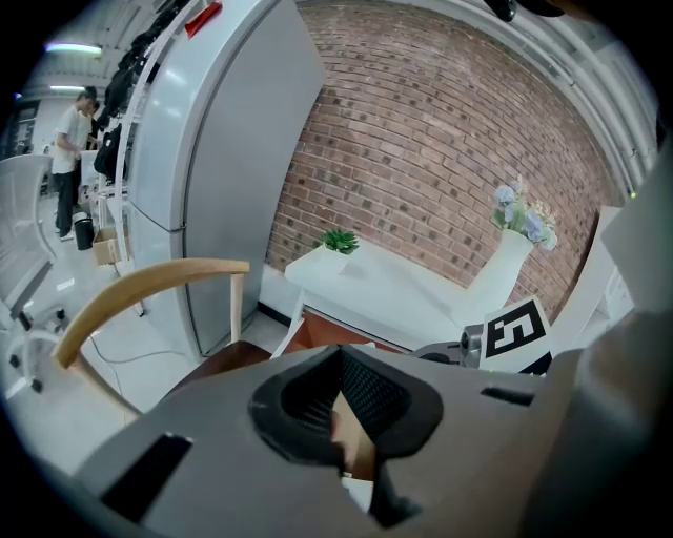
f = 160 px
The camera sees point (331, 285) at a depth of 27.1 cm.
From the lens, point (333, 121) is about 64.1 cm away.
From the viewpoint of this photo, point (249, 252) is 73.5 cm away.
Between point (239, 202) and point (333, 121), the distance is 62.5 cm.
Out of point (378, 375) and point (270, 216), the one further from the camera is point (270, 216).
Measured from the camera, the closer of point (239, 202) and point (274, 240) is point (239, 202).
